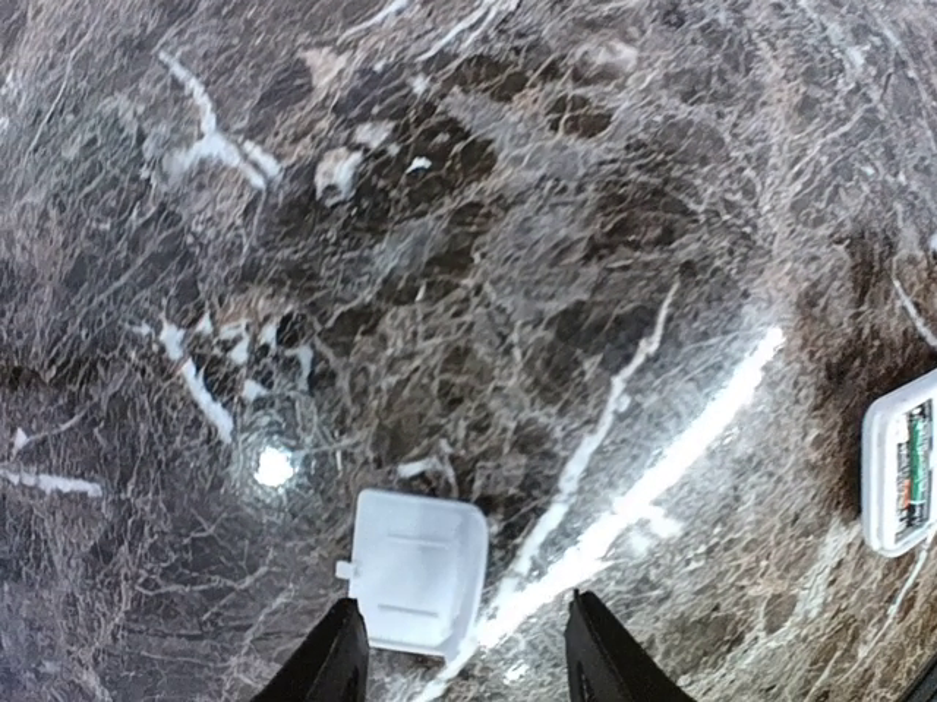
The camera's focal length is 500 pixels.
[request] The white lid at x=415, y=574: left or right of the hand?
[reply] left
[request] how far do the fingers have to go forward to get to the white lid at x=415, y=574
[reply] 3.1 cm
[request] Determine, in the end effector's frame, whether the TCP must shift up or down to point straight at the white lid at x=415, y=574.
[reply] down
